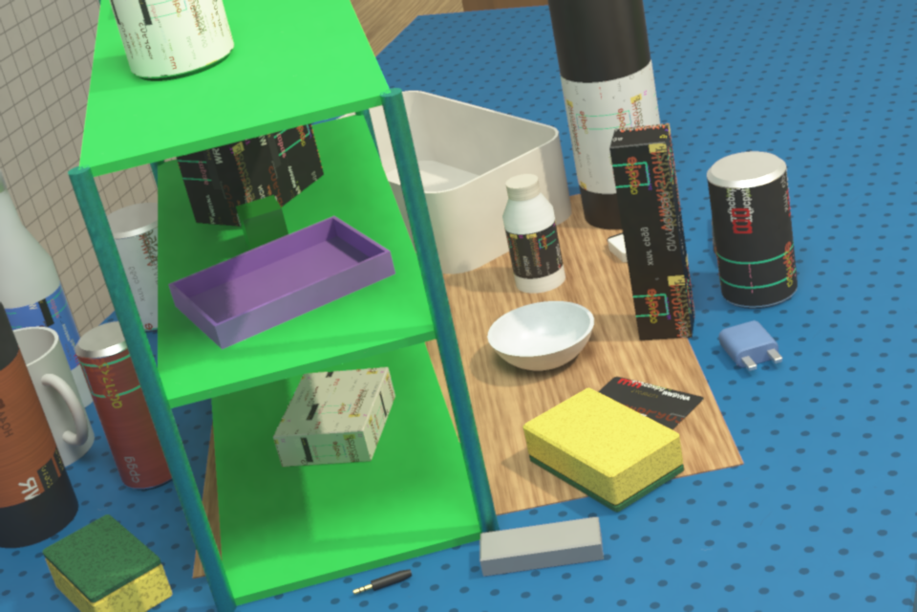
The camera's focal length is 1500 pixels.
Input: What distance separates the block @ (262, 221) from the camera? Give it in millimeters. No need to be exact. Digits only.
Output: 1150
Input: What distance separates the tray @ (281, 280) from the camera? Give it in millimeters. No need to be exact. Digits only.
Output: 1104
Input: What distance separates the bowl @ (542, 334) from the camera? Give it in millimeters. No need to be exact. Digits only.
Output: 1309
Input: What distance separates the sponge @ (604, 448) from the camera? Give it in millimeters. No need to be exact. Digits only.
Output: 1089
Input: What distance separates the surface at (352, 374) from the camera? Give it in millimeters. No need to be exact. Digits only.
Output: 1250
